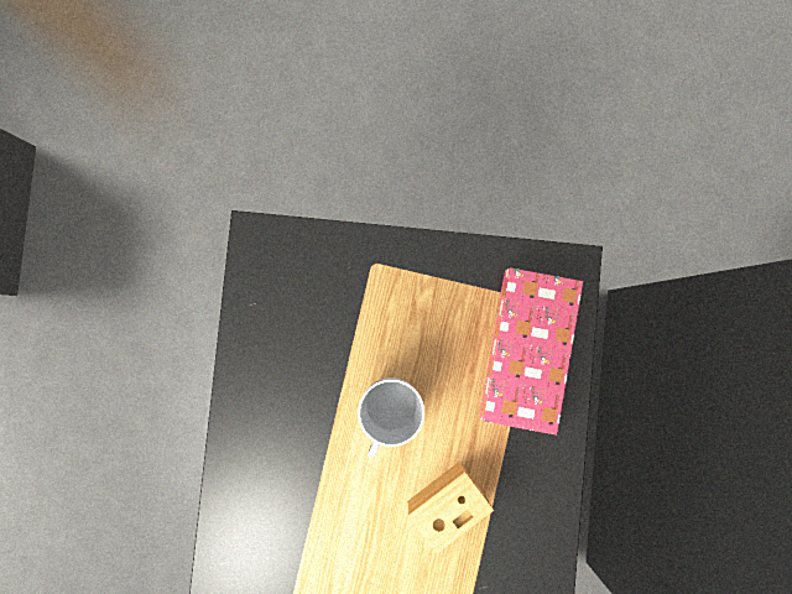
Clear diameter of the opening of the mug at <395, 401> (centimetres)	8.7
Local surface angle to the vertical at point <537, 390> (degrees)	90
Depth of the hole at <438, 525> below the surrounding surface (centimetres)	1.7
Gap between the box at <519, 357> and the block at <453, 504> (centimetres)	7.4
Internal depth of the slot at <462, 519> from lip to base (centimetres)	1.5
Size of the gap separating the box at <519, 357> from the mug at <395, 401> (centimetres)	9.1
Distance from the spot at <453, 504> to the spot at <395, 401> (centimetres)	17.4
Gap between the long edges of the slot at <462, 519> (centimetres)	1.4
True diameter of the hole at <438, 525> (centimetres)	1.9
